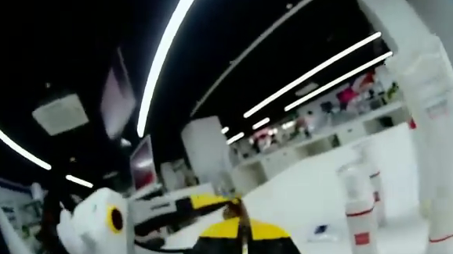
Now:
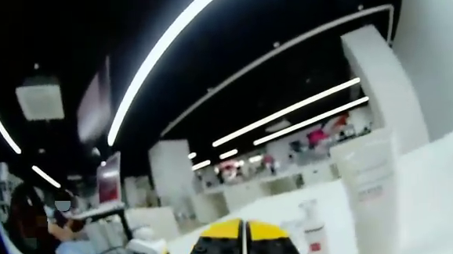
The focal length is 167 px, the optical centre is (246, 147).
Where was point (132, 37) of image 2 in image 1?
[138, 29]
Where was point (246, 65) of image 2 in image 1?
[263, 31]
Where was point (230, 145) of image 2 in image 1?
[262, 114]
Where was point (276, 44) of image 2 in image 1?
[289, 6]
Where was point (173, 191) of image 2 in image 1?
[210, 168]
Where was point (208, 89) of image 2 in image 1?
[230, 61]
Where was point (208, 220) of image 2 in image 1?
[247, 190]
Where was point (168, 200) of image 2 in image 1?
[205, 177]
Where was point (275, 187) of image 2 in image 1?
[312, 150]
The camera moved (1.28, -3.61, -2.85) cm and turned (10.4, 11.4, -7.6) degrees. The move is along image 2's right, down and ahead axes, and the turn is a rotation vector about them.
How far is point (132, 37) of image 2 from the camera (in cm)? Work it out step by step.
In image 1: (138, 29)
Lens distortion: too large to triangulate
Estimated depth ≈ 145.0 cm
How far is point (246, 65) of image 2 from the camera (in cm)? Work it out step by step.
In image 1: (263, 31)
Lens distortion: too large to triangulate
Estimated depth ≈ 267.5 cm
